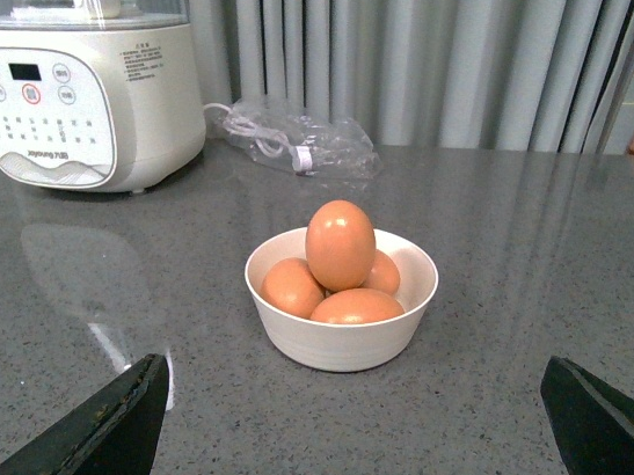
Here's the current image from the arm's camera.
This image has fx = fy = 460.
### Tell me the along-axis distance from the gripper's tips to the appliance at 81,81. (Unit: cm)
36.0 centimeters

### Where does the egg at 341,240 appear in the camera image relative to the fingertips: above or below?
Above

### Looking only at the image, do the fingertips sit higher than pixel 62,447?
Yes

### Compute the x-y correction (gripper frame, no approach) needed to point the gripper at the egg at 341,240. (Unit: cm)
0.9 centimeters to the right / 4.9 centimeters down

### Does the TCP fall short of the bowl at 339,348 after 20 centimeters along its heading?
No

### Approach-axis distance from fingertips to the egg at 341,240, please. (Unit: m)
0.159 meters

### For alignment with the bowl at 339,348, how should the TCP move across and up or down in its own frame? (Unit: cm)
0.7 centimeters to the right / 9.3 centimeters down

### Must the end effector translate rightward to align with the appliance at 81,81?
No

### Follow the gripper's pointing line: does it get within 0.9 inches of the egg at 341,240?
No

